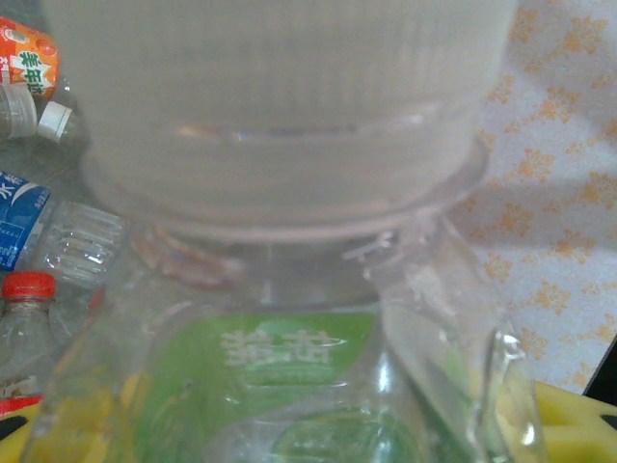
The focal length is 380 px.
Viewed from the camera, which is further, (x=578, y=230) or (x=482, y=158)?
(x=482, y=158)

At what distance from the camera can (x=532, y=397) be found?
7.0cm

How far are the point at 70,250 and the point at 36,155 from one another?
12.0 centimetres

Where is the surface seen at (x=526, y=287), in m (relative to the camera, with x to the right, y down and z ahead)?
(0.380, 0.095, 0.642)

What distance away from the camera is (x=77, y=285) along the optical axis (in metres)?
0.281

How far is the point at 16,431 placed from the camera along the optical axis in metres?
0.062

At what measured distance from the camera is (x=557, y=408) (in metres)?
0.065

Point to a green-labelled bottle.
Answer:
(280, 357)

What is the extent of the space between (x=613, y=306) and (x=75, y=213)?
0.710m

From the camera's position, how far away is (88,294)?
314 millimetres

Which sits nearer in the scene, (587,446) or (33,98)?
(587,446)

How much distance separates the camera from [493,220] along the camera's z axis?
0.659 metres

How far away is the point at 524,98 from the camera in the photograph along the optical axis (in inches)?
23.43

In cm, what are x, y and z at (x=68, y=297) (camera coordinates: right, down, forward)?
(-19.0, 5.3, 30.4)

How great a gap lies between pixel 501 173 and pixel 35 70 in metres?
0.645

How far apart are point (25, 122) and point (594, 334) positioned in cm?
77.5

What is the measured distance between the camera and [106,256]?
0.278 meters

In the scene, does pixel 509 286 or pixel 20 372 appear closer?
pixel 20 372
